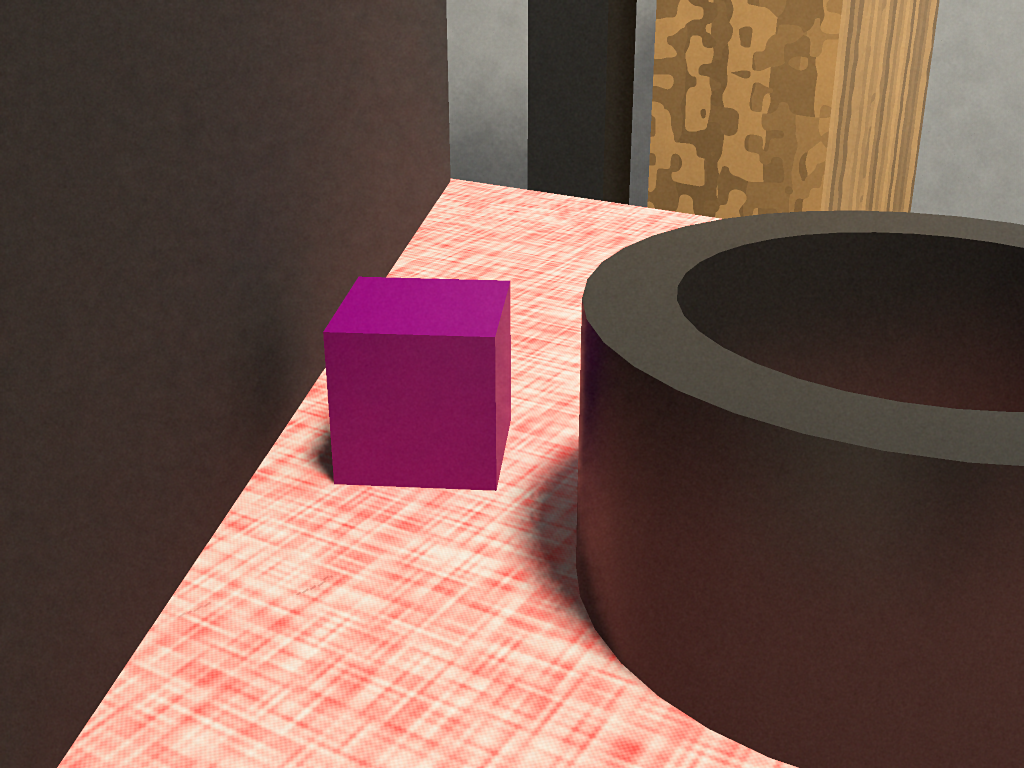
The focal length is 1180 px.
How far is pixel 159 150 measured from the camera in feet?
0.589

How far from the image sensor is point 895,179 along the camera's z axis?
5.795ft

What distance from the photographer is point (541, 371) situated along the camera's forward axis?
277 mm

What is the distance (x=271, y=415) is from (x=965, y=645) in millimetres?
145

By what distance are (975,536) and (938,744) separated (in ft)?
0.098

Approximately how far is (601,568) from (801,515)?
43mm

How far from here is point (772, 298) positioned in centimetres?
21.4

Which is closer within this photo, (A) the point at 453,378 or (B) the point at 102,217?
(B) the point at 102,217

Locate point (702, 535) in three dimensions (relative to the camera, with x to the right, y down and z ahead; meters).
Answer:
(0.025, 0.020, 0.153)

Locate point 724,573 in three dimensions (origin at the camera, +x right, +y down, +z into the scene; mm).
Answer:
(27, 24, 152)

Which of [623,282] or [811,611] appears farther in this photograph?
[623,282]

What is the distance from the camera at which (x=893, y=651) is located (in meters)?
0.143

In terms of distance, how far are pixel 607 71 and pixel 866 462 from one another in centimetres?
161.4

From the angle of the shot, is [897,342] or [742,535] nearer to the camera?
[742,535]

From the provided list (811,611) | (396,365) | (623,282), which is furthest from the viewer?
(396,365)

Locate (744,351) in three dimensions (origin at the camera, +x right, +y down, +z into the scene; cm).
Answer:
(4.2, -0.6, 21.5)

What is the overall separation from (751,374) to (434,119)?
0.890ft

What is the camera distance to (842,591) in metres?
0.143

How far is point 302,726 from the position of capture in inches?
6.43

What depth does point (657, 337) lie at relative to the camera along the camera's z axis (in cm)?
16.6

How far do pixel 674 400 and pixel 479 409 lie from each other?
0.237ft

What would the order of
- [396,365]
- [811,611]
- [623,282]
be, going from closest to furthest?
[811,611]
[623,282]
[396,365]

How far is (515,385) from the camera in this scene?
0.269 metres
